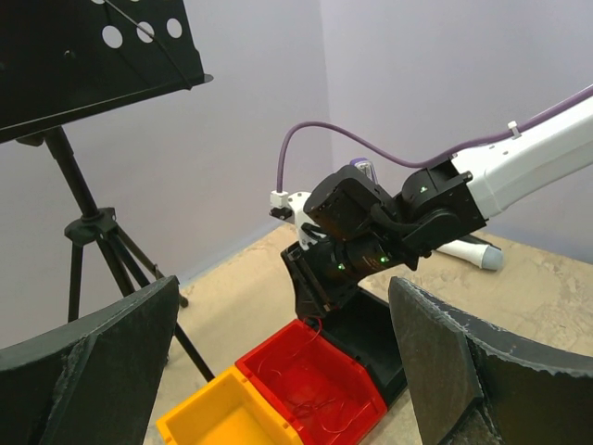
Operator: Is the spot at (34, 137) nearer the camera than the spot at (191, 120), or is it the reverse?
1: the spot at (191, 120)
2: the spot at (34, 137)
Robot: 2
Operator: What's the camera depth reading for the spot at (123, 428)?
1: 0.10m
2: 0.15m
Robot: 1
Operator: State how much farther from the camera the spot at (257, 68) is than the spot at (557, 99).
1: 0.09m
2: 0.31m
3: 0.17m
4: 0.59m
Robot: 3
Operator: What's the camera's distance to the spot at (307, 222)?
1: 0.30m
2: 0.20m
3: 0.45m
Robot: 3
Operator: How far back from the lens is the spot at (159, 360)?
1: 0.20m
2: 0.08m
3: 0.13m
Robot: 3
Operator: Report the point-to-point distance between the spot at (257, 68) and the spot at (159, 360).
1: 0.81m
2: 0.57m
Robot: 1
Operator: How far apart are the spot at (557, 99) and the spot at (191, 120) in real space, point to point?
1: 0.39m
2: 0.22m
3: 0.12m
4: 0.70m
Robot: 4
